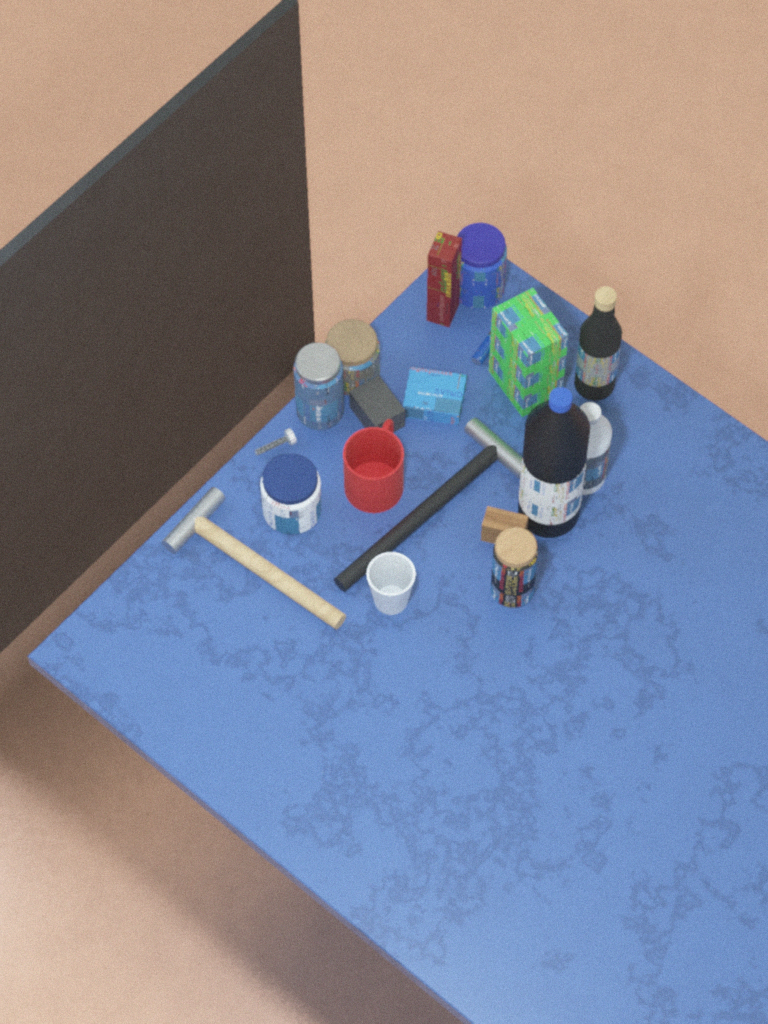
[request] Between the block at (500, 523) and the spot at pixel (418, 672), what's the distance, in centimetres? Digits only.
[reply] 24
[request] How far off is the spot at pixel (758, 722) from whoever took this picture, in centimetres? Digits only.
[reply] 353
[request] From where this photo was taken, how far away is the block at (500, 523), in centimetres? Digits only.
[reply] 363
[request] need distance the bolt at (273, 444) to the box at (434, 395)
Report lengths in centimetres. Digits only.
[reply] 24
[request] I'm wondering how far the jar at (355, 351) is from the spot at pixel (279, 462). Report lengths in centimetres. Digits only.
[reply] 21
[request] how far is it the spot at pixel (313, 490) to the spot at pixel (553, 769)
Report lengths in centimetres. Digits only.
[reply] 51
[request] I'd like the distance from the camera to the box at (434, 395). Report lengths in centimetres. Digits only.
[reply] 375
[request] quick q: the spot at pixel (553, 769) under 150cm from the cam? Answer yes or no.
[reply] no
